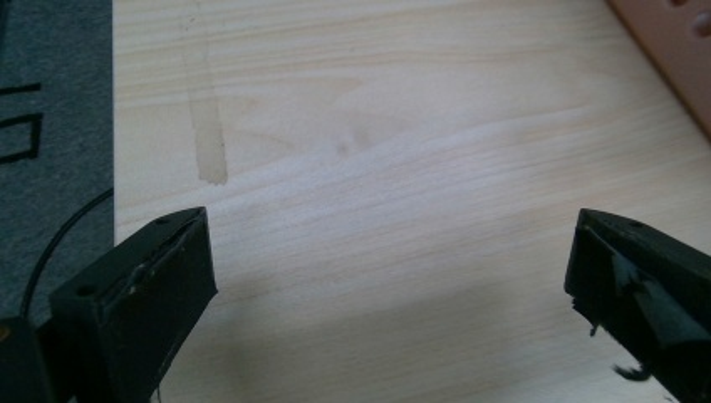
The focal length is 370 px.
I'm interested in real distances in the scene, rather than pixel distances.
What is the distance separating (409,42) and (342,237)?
0.281ft

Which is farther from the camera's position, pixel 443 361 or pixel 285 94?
pixel 285 94

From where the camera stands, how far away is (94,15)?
3.134 ft

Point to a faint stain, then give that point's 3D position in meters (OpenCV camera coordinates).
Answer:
(208, 141), at (-0.051, -0.021, 0.127)

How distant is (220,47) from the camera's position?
0.142 m

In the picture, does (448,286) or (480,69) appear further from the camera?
(480,69)

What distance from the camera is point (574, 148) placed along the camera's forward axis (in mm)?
132

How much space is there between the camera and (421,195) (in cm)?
12.3

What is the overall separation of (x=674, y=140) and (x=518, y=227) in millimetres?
75

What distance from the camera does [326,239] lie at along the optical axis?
0.116 m

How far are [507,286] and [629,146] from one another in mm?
75

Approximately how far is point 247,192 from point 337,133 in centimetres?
3.8

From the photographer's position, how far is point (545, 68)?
14.6 centimetres

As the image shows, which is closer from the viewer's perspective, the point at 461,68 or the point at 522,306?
the point at 522,306

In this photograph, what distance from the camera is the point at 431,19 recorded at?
152mm

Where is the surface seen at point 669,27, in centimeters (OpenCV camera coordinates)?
(11.9, -6.6, 13.7)

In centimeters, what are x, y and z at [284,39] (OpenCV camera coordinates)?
(-2.8, -6.5, 14.5)

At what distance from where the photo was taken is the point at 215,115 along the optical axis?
13.1 cm
